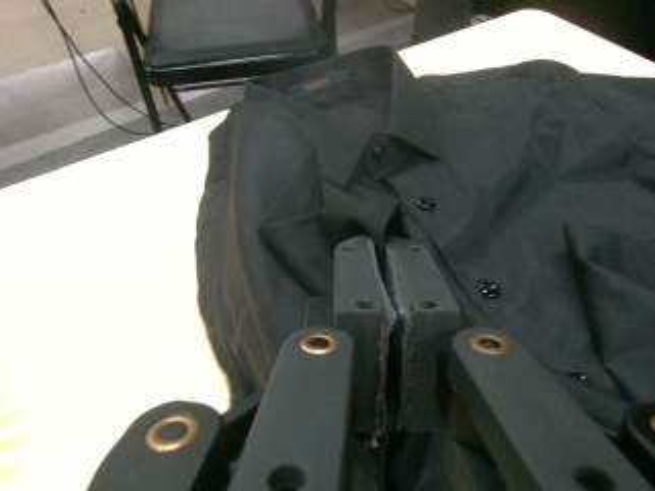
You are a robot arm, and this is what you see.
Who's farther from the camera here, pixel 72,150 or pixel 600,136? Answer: pixel 72,150
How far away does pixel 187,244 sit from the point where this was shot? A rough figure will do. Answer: 0.30 m
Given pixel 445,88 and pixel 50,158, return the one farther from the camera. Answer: pixel 50,158
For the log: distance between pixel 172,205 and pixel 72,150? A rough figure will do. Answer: 1.25 m
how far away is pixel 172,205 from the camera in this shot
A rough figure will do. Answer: 0.33 m
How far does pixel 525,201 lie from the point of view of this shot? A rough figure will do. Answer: 0.31 m
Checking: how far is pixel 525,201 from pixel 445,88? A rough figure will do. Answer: 0.15 m
